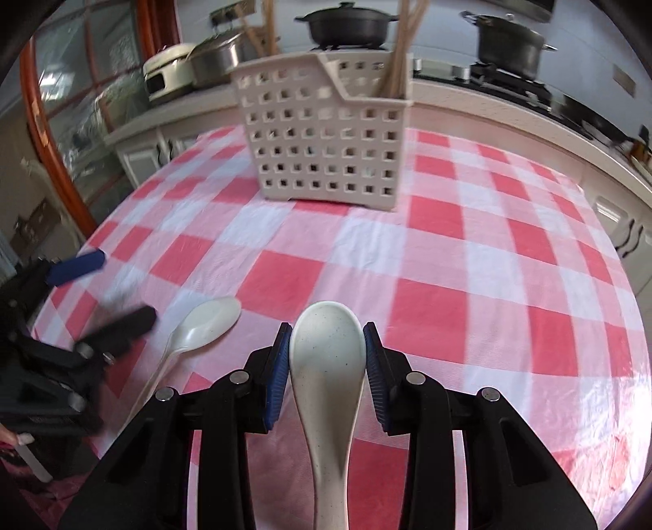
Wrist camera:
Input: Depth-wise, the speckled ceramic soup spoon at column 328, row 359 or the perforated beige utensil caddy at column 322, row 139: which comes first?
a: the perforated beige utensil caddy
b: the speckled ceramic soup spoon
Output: b
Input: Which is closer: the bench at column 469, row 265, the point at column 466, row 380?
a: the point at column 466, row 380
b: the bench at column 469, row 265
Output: a
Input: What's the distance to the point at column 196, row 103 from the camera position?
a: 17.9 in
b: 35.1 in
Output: a
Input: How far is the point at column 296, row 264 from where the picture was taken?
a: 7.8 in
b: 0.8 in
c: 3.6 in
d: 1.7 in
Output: a
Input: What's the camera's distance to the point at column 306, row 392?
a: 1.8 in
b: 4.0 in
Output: b
